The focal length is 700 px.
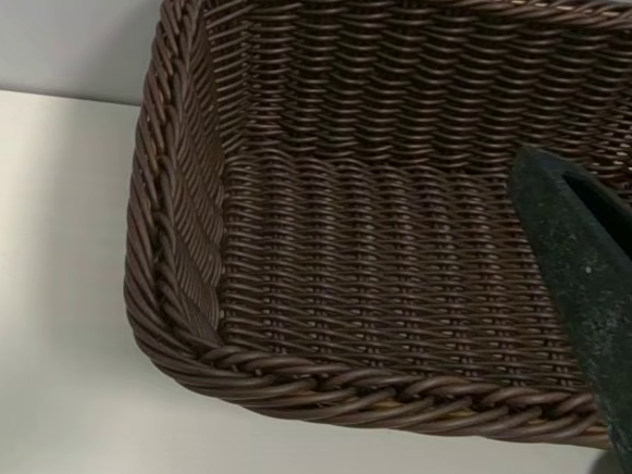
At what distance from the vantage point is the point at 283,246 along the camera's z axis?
1.113 feet

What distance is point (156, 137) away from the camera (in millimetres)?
247

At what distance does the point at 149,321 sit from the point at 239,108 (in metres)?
0.159

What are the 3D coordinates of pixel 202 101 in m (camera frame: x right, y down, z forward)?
(-0.051, -0.060, 0.307)

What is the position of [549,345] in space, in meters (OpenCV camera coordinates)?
(0.102, 0.048, 0.345)

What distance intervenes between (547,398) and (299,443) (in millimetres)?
112

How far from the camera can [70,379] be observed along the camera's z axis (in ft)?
0.966

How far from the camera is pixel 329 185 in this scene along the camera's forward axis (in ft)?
1.199

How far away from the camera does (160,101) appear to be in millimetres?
255

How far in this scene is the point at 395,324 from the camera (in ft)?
1.085

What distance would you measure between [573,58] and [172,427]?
246 mm

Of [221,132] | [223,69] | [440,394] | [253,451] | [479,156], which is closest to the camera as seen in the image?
[440,394]

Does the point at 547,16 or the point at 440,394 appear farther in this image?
the point at 547,16

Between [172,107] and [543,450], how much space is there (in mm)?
216

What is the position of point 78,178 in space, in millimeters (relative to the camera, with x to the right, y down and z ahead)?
(-122, -30, 348)

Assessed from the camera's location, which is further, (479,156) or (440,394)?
(479,156)

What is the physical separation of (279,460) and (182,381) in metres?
0.105

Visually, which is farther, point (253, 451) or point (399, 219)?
point (399, 219)

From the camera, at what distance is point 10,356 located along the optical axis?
0.961 ft

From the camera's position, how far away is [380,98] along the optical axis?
1.159 ft

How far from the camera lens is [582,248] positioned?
10.4 centimetres

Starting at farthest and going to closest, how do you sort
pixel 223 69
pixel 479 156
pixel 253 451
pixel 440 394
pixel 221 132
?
pixel 479 156, pixel 221 132, pixel 223 69, pixel 253 451, pixel 440 394

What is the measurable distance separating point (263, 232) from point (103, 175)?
0.090 metres
